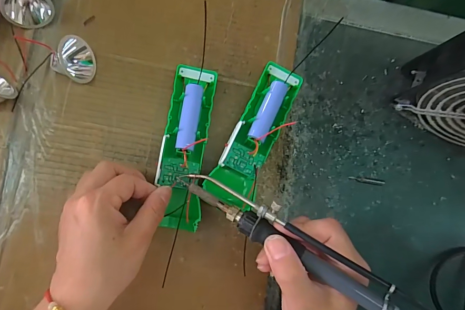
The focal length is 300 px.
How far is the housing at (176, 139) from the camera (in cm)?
28.3
